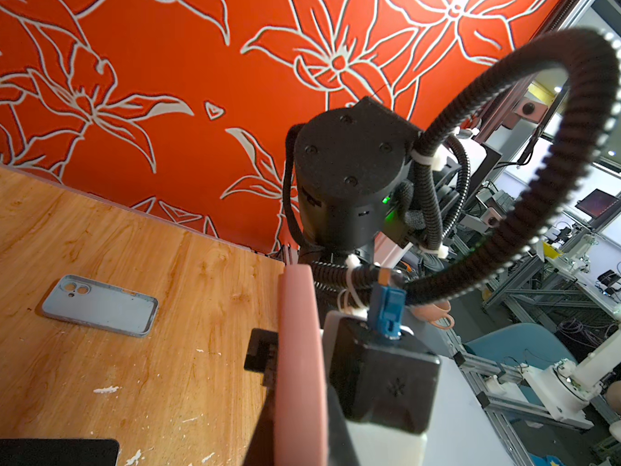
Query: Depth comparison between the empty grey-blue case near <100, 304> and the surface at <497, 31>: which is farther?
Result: the surface at <497, 31>
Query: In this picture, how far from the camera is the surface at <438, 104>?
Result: 73.0 centimetres
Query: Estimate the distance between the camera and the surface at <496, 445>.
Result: 71.0 centimetres
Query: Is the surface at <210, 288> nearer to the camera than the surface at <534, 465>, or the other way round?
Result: the surface at <210, 288>
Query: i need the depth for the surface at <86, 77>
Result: 58.7 centimetres
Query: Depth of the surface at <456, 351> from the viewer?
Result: 92.6 centimetres
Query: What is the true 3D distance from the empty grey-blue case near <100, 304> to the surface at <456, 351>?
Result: 90.9 centimetres
